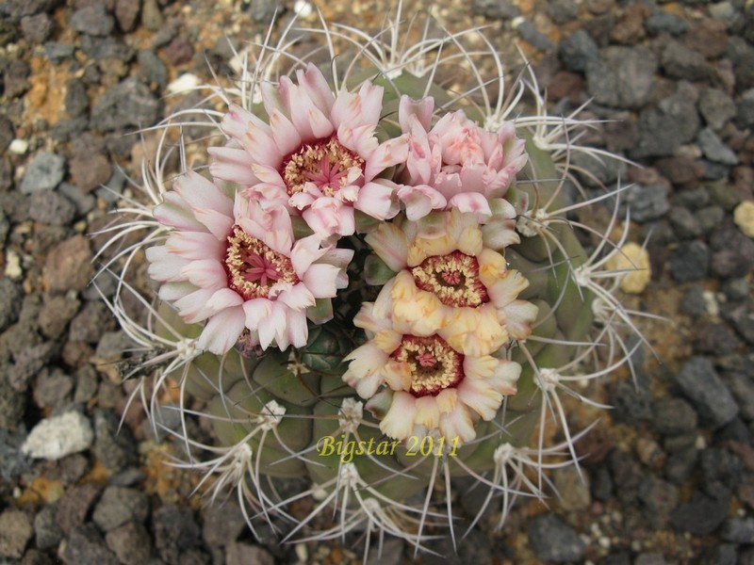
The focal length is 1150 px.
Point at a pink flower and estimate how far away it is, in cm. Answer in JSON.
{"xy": [239, 267], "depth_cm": 26.9}
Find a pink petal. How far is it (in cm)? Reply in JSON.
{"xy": [195, 245], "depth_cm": 26.5}
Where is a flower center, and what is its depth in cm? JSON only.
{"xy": [319, 167], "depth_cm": 27.7}
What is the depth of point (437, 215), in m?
0.268
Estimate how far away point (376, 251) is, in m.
0.271
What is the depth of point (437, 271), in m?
0.272
